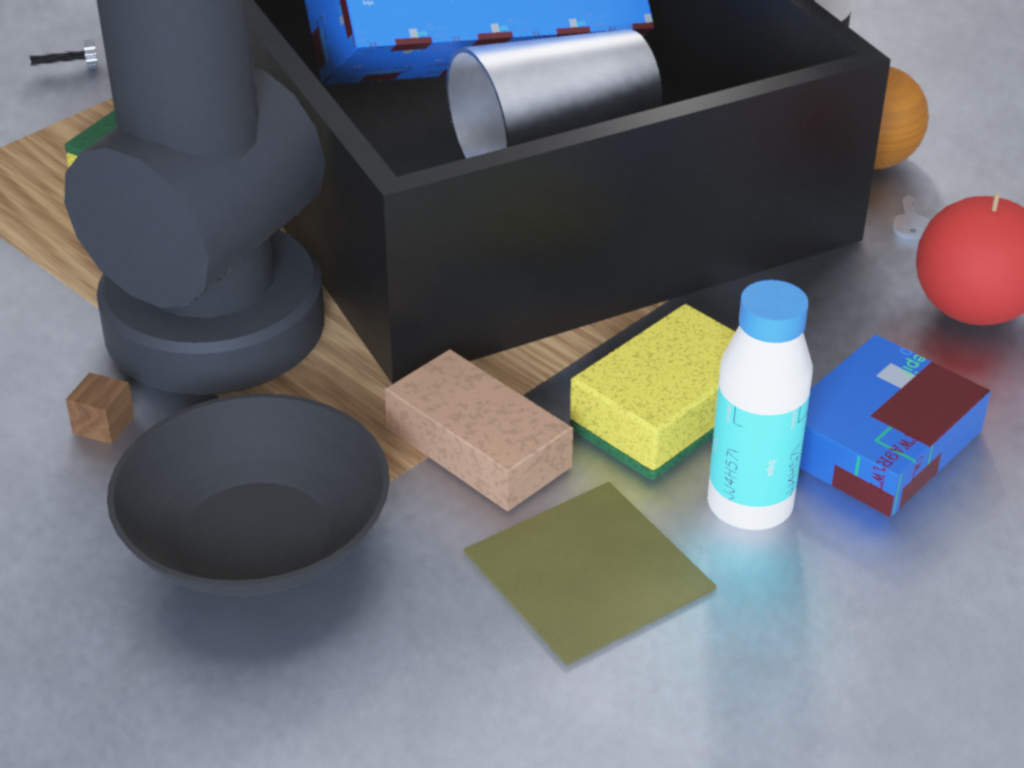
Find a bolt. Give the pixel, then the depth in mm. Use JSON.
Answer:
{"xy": [69, 56], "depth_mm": 1205}

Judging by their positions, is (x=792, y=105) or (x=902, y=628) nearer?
(x=902, y=628)

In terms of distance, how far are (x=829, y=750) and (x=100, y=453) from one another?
39.2 centimetres

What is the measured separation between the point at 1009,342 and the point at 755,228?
152 millimetres

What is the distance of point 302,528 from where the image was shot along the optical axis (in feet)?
2.865

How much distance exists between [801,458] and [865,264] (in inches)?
7.28

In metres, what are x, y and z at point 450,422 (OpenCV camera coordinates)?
(-0.030, 0.019, 0.896)

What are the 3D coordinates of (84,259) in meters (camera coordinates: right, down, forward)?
(-0.246, -0.072, 1.047)

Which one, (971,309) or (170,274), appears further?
(971,309)

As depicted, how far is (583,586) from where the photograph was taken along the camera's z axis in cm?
84.7

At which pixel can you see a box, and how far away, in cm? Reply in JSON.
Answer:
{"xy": [479, 429], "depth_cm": 89.2}

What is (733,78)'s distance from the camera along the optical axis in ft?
3.680

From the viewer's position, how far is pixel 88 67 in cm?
120.8

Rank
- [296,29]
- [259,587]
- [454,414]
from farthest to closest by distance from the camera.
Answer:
[296,29] → [454,414] → [259,587]

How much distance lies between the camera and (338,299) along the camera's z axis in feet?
3.309

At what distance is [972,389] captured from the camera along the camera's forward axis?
36.12 inches

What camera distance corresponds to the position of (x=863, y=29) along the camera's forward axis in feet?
4.133

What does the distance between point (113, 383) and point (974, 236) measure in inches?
17.97

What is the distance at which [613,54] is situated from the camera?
1079 mm
